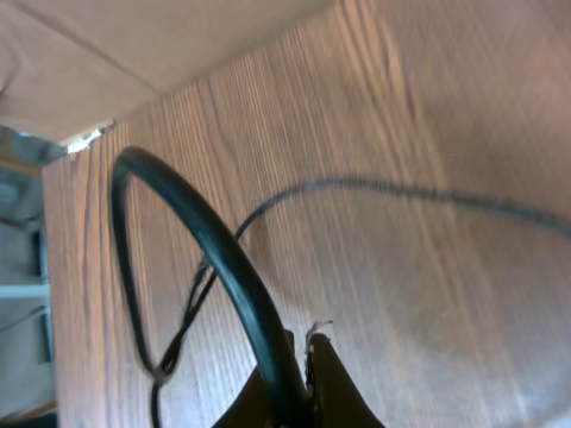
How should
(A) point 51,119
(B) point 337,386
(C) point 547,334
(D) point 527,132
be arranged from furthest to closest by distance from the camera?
1. (A) point 51,119
2. (D) point 527,132
3. (C) point 547,334
4. (B) point 337,386

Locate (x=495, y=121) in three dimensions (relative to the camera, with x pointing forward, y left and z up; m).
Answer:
(0.264, -0.148, 0.065)

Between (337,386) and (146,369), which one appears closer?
(337,386)

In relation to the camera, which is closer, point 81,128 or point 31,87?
point 31,87

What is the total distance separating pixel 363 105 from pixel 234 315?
0.206m

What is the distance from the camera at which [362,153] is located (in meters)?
0.305

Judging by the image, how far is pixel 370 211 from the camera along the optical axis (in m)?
0.294

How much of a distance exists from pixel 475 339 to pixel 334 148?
0.175 metres

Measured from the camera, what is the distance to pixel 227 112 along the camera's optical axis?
1.229 feet

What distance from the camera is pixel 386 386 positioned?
26.7 centimetres

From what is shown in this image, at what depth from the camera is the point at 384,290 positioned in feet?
0.915

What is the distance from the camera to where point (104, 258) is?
41.6cm

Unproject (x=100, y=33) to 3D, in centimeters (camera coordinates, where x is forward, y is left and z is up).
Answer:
(32.5, 15.2, 14.9)

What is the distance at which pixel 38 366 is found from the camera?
5.539ft

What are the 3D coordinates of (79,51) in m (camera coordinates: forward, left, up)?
(0.337, 0.176, 0.139)

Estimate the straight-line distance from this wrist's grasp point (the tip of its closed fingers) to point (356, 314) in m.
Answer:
0.201

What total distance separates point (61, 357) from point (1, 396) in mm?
1803

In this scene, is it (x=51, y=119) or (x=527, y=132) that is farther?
(x=51, y=119)

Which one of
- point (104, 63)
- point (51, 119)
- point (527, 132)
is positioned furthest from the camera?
point (51, 119)

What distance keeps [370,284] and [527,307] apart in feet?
0.337

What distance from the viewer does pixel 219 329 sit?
33.7cm

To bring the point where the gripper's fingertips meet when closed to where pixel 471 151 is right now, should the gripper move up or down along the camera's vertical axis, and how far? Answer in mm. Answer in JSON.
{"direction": "up", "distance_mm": 78}

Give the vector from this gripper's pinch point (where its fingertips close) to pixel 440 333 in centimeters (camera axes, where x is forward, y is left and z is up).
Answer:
(16.2, -10.2, -4.8)

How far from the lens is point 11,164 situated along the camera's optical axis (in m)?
1.643

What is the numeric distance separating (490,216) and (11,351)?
214.7cm

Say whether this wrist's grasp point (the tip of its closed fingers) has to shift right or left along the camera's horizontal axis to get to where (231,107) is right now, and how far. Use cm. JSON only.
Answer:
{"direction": "left", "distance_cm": 5.5}

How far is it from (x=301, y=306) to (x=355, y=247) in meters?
0.063
